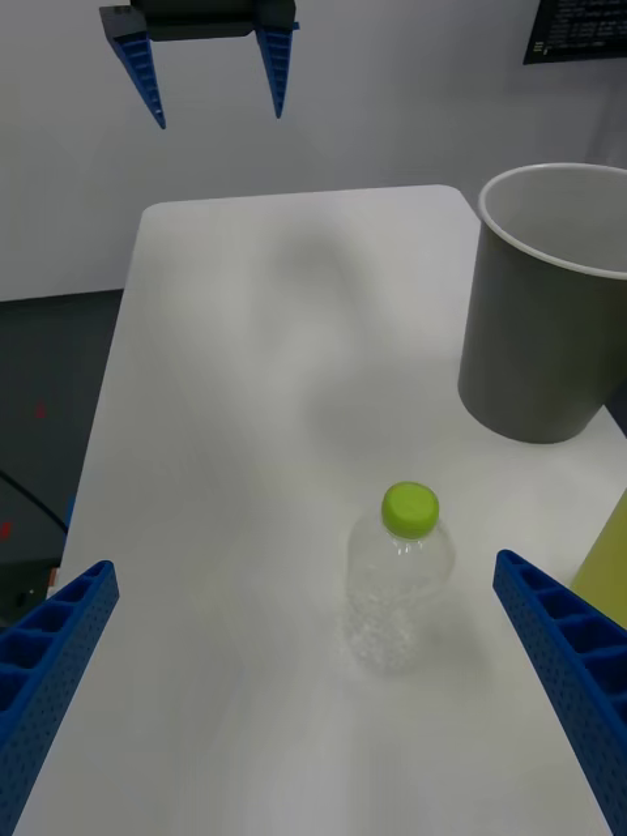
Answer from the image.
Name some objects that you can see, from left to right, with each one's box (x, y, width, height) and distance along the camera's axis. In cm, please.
clear plastic bottle: [345, 482, 110, 191]; 29.0 cm
yellow-green object: [381, 482, 58, 57]; 27.9 cm
gray bucket: [458, 163, 169, 280]; 45.5 cm

